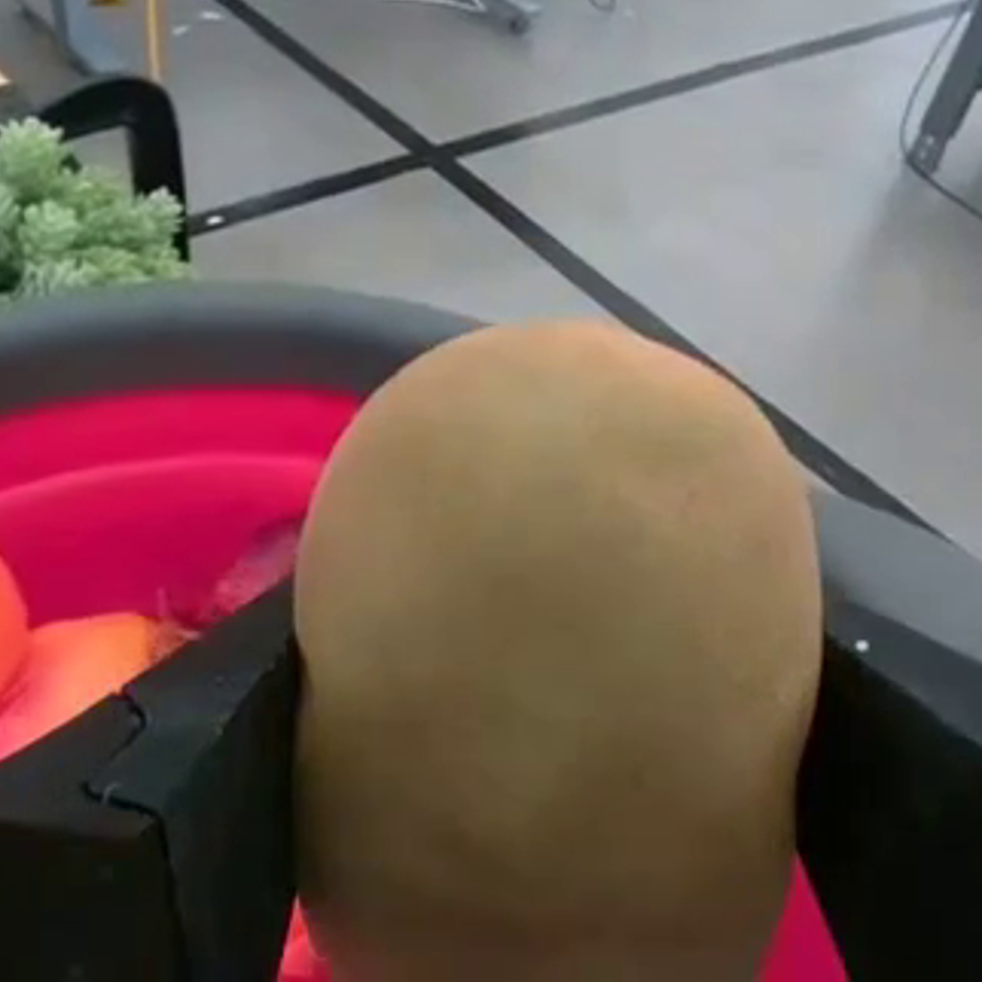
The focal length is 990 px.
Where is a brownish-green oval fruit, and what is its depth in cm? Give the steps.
Pixel: (562, 602)
Edges: (303, 652), (818, 652)
Apparent span = 818 − 303 = 515 px
Physical span ≈ 4.4 cm
Distance = focal length × physical span / apparent span = 990 × 4.4 / 515 = 8.5 cm
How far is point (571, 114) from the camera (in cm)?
250.6
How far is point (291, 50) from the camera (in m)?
2.627
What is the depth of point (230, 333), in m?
0.166
